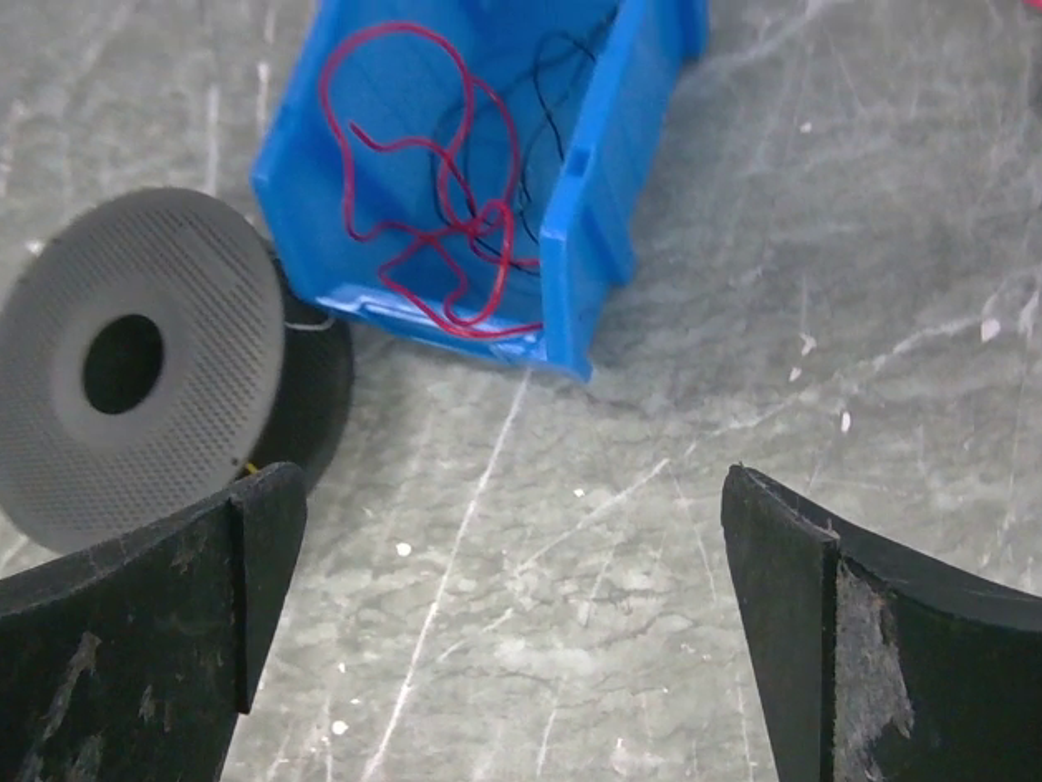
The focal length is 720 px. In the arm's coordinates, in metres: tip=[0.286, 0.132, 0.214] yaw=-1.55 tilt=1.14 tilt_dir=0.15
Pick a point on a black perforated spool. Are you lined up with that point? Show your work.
Black perforated spool: at (168, 373)
Going straight down, the gripper lands at: (651, 539)
Gap right in the picture ≈ -0.233 m
Gap up in the picture ≈ 0.082 m
Picture right, in the arm's axes = (cos(yaw), sin(yaw)) = (cos(-1.55), sin(-1.55)) = (0.021, -1.000)
Picture up, in the arm's axes = (-sin(yaw), cos(yaw)) = (1.000, 0.021)
Move = gap right × picture right + gap up × picture up = -0.233 × (0.021, -1.000) + 0.082 × (1.000, 0.021) = (0.077, 0.235) m
Goal = tip + move = (0.286, 0.132) + (0.077, 0.235) = (0.363, 0.367) m
Length of the move = √(0.077² + 0.235²) = 0.247 m
Lined up (within 0.02 m)? 0.247 ≥ 0.02, so no
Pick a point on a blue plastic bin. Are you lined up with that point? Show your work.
Blue plastic bin: at (396, 83)
Going straight down, the gripper lands at: (651, 539)
Gap right in the picture ≈ -0.117 m
Gap up in the picture ≈ 0.233 m
Picture right, in the arm's axes = (cos(yaw), sin(yaw)) = (cos(-1.55), sin(-1.55)) = (0.021, -1.000)
Picture up, in the arm's axes = (-sin(yaw), cos(yaw)) = (1.000, 0.021)
Move = gap right × picture right + gap up × picture up = -0.117 × (0.021, -1.000) + 0.233 × (1.000, 0.021) = (0.231, 0.122) m
Goal = tip + move = (0.286, 0.132) + (0.231, 0.122) = (0.517, 0.254) m
Length of the move = √(0.231² + 0.122²) = 0.261 m
Lined up (within 0.02 m)? 0.261 ≥ 0.02, so no
